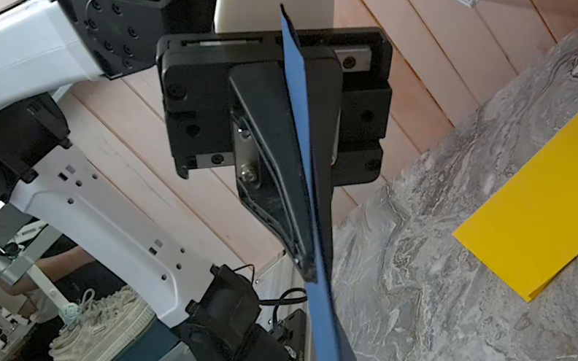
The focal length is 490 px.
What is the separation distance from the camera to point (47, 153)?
18.44 inches

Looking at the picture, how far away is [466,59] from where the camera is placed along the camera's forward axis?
0.691 m

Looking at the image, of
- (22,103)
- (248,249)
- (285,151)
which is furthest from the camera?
(248,249)

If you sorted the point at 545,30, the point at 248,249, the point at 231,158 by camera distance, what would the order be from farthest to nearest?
the point at 248,249 > the point at 545,30 > the point at 231,158

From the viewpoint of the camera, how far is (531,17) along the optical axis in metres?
0.655

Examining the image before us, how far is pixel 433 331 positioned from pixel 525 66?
0.429 meters

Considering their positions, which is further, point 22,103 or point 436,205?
point 436,205

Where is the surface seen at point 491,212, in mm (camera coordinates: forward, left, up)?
(493, -214, -32)

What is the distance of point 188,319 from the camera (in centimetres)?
49.6

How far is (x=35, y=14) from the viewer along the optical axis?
1.141ft

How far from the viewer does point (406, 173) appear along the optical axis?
72.0 centimetres

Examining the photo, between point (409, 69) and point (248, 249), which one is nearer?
point (409, 69)

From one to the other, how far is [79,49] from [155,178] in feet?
1.666

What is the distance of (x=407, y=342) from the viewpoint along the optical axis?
45.9 centimetres

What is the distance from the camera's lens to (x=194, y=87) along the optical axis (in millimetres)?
203

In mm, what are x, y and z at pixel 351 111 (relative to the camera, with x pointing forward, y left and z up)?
(201, -26, 26)

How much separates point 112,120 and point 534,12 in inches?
25.45

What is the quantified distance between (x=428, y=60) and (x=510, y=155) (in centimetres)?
21.0

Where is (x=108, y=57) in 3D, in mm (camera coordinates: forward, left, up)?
(331, 113, 73)

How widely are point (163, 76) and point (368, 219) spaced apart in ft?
1.812

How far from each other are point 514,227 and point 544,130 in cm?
14.0

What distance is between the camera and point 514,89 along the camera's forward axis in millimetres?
646

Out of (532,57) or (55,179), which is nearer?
(55,179)
